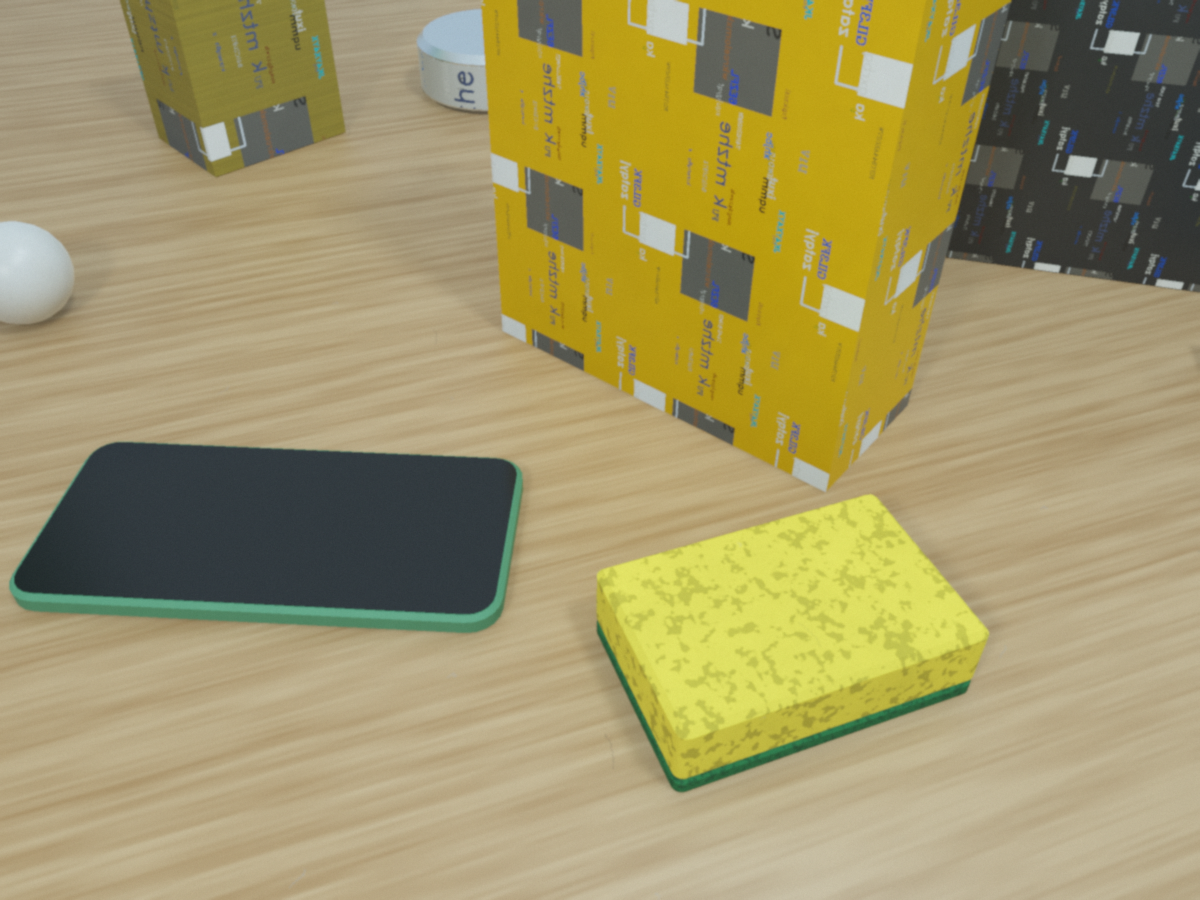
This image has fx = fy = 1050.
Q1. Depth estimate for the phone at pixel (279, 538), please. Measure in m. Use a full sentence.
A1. The phone at pixel (279, 538) has a depth from the camera of 0.348 meters.

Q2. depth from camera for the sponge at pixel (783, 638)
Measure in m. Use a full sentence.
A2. The camera sees the sponge at pixel (783, 638) at a depth of 0.292 meters.

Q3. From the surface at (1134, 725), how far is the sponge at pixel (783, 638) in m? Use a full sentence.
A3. The surface at (1134, 725) and the sponge at pixel (783, 638) are 0.109 meters apart.

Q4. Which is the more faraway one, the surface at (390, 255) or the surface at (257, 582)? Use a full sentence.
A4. Measured from the camera, the farther of the surface at (390, 255) and the surface at (257, 582) is the surface at (390, 255).

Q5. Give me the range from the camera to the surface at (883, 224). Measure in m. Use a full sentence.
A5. The surface at (883, 224) lies at roughly 0.308 meters from the camera.

